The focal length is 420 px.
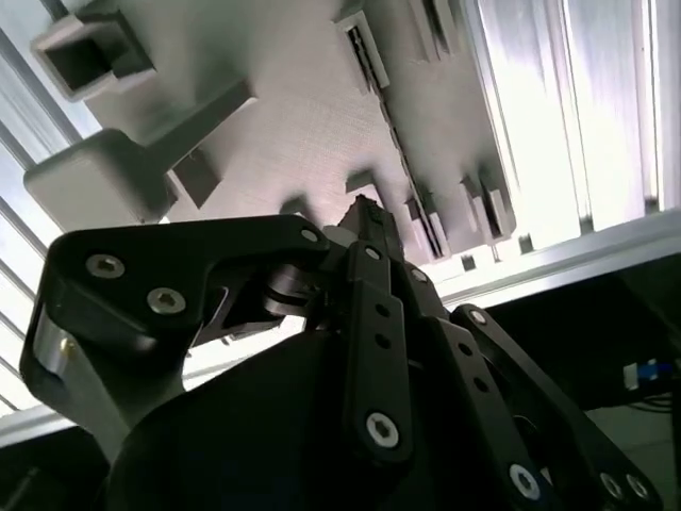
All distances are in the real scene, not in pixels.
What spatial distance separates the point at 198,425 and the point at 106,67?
0.725 ft

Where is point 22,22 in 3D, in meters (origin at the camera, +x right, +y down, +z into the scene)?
(-0.169, -0.123, 0.223)

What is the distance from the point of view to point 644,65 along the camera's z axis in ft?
0.73

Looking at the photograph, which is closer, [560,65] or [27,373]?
[27,373]

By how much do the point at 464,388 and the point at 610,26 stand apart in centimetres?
22.3

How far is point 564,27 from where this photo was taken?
21.4cm

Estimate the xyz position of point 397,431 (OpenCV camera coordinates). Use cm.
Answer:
(0.9, 2.9, 6.8)

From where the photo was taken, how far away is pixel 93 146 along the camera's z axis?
0.11 m

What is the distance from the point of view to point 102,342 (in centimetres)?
7.2

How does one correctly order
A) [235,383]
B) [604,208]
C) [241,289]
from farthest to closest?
[604,208] > [241,289] > [235,383]

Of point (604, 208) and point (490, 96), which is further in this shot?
point (604, 208)

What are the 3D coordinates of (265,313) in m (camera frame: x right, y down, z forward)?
(-0.020, 0.016, 0.113)

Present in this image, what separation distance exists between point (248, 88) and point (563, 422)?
21.3 centimetres

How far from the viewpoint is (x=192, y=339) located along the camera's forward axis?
0.08m

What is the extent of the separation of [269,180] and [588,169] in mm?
194

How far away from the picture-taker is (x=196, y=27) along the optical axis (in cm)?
21.6

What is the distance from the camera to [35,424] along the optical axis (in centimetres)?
40.6

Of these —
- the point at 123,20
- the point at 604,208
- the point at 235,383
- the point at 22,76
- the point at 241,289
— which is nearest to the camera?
the point at 235,383

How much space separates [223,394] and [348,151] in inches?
7.83

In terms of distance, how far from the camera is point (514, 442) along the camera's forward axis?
0.245 ft

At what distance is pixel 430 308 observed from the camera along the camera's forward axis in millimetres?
116

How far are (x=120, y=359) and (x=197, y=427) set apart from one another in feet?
0.07

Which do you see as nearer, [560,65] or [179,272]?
[179,272]
